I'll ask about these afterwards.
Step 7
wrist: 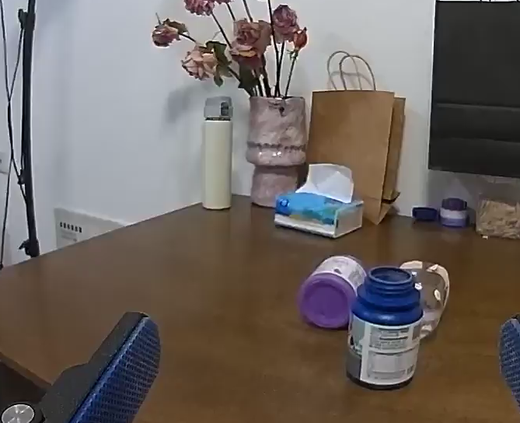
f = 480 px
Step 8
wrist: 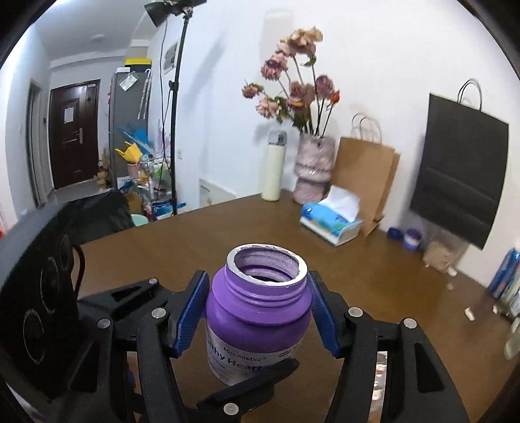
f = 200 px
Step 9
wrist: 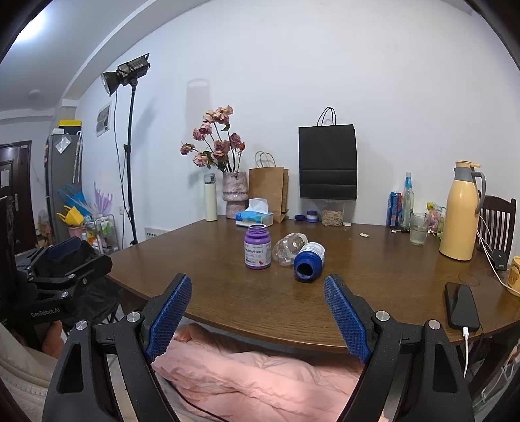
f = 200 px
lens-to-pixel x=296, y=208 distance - 102.1cm
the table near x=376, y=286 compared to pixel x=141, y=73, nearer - The table near x=376, y=286
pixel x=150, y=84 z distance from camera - 125.3cm
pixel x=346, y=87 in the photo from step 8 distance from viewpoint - 51.8cm
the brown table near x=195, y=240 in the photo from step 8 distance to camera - 42.1cm
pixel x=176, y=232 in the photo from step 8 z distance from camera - 44.5cm
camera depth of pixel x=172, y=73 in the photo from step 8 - 138.2cm
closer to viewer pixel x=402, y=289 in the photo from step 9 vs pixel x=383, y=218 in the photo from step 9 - Pixel x=402, y=289 in the photo from step 9
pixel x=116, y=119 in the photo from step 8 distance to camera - 179.8cm
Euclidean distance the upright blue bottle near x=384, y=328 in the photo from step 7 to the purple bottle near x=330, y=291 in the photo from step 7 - 12.3cm
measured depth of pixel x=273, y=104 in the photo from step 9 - 96.3cm
